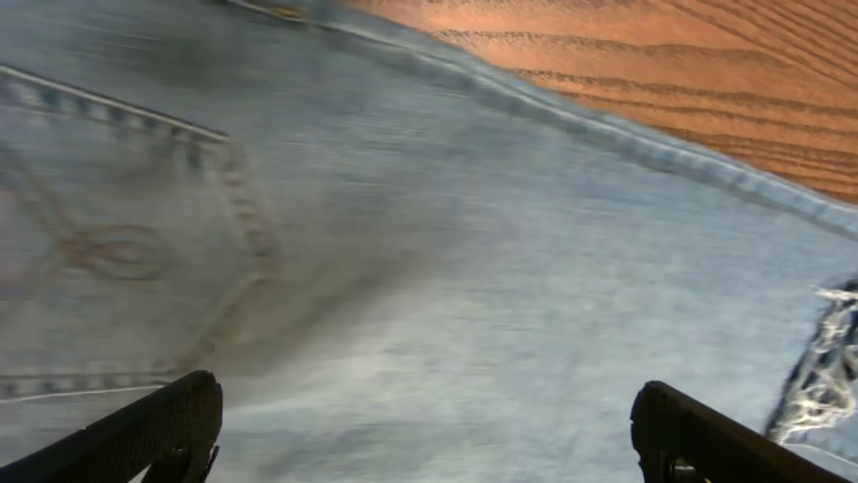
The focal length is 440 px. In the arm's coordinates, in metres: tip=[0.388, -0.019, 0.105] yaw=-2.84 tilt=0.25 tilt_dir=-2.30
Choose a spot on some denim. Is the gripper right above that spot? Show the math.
Denim: at (326, 216)
Going straight down, the gripper lands at: (375, 237)
Offset right in the image ≈ -0.021 m
Offset up in the image ≈ 0.011 m
Image right, in the arm's axes = (cos(yaw), sin(yaw)) = (cos(-2.84), sin(-2.84)) = (-0.955, -0.297)
Image up, in the arm's axes = (-sin(yaw), cos(yaw)) = (0.297, -0.955)
Move = offset right × image right + offset up × image up = -0.021 × (-0.955, -0.297) + 0.011 × (0.297, -0.955) = (0.023, -0.004) m
Goal = tip + move = (0.388, -0.019) + (0.023, -0.004) = (0.411, -0.023) m
Length of the move = √(0.023² + (-0.004)²) = 0.023 m
Lined up (within 0.02 m)? 0.023 ≥ 0.02, so no
